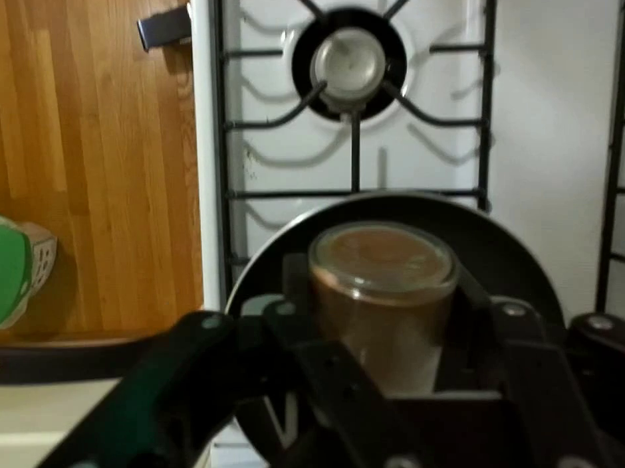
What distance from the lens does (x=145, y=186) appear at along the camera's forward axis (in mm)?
1400

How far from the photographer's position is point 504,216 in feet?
1.469

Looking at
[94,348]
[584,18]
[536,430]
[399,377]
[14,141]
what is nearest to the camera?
[536,430]

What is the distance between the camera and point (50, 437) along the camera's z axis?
36.13 inches

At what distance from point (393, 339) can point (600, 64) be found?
0.401m

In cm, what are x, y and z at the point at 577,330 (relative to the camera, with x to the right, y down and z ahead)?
(6.4, 2.3, 12.3)

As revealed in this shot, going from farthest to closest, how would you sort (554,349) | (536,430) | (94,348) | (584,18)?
(584,18) > (94,348) > (554,349) > (536,430)

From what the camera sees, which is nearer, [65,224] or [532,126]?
[532,126]

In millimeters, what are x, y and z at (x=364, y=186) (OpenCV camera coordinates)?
(47, -44, 457)

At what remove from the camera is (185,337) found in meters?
0.110

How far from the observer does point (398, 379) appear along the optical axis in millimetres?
148

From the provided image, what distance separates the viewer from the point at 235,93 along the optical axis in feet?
1.439

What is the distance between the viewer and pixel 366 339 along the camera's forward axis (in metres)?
0.142

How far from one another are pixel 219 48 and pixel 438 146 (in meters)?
0.213

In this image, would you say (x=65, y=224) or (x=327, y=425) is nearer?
(x=327, y=425)

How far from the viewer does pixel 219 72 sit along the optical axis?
0.423 meters

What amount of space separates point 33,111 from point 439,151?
134.5cm

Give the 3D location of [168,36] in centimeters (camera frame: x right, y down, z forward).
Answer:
(-37.9, -52.1, 126.1)

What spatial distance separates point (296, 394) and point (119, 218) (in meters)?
1.436

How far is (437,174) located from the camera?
0.453m

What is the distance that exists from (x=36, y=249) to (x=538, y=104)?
127.4cm

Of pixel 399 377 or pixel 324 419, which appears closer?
pixel 324 419

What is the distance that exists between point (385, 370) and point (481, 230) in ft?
0.842
